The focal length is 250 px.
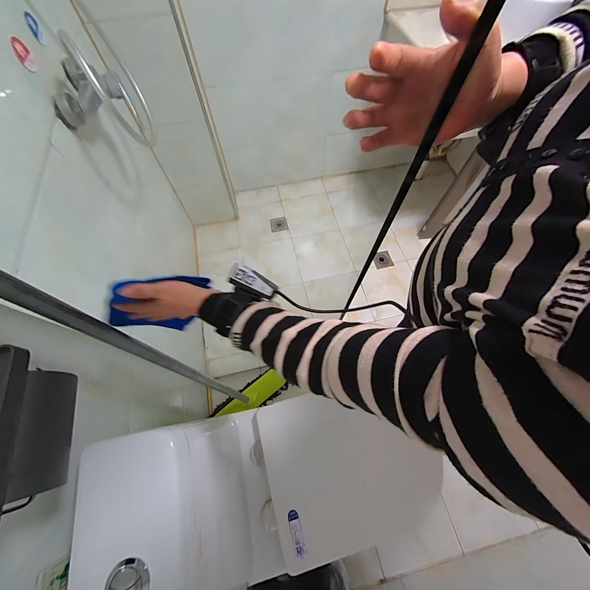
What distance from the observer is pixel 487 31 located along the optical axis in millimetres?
185

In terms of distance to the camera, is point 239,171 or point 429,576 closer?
point 429,576

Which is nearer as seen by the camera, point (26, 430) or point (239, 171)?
point (26, 430)

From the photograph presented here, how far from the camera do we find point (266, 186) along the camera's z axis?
1.694 metres

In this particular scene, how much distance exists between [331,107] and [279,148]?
351 millimetres

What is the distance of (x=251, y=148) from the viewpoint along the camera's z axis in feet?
4.654

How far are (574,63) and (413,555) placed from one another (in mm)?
1351

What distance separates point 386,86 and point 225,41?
3.985ft

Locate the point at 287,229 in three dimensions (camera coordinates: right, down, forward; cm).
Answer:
(-4.4, -40.5, 155.2)

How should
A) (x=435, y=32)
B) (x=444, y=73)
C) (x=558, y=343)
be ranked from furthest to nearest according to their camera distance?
(x=435, y=32) → (x=444, y=73) → (x=558, y=343)

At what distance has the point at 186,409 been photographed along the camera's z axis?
3.714 ft

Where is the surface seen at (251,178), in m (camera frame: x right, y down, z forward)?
(-0.270, -0.727, 1.577)

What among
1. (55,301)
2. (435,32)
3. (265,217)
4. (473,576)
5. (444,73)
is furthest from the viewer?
(265,217)

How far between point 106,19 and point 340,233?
1.243 metres

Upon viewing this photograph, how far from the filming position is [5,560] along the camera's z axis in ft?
1.040

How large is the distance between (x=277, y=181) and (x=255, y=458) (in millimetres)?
1551

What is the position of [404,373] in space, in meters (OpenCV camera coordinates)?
(0.078, 0.056, 0.180)

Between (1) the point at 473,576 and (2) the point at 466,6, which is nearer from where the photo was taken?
(2) the point at 466,6

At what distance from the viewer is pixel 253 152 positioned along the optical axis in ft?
4.714

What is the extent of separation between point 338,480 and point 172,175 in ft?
4.531

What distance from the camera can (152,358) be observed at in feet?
1.573

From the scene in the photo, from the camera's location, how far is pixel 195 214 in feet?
4.646

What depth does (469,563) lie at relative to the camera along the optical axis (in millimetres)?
868
